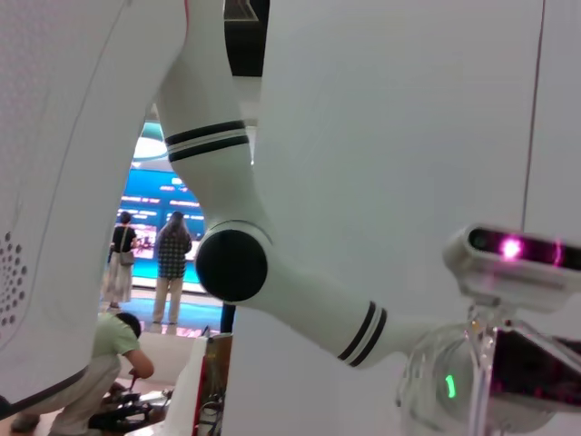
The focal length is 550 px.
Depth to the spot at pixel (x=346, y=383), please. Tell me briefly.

Somewhere near 76.7 cm.

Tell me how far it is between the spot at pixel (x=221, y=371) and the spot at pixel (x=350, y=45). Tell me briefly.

Somewhere around 154.9 cm.

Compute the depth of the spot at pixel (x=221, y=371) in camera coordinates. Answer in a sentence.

It's about 205.2 cm away.

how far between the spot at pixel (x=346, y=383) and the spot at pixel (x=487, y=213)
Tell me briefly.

Around 30.1 cm.

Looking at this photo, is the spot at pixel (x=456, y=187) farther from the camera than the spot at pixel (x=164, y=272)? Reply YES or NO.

NO

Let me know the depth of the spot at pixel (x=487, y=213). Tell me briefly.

Somewhere near 72.6 cm.

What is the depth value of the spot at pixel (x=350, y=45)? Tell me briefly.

Around 77.9 cm.

